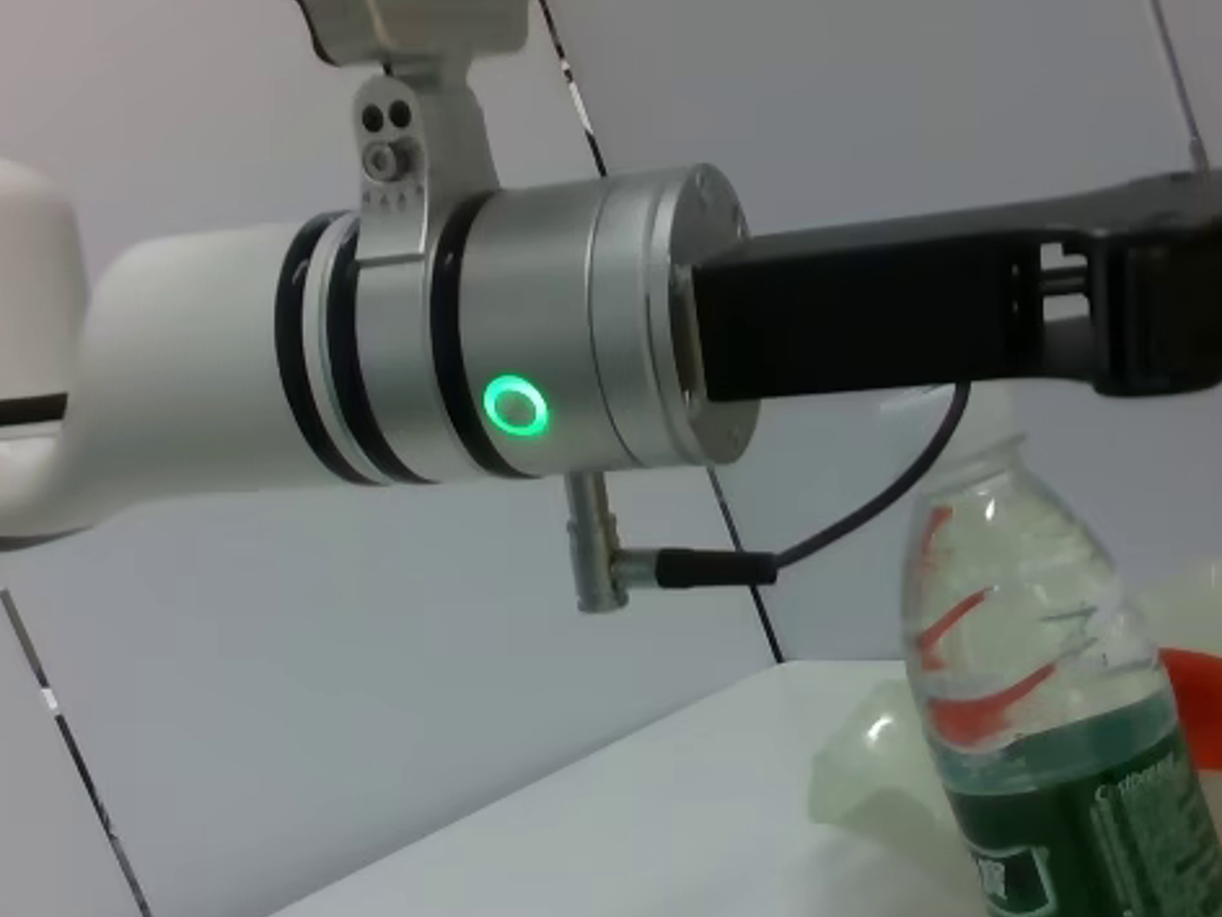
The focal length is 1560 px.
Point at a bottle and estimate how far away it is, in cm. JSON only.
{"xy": [1042, 687], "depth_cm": 36.7}
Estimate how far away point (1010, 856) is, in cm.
38.2
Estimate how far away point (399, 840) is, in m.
0.888
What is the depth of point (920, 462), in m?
0.371
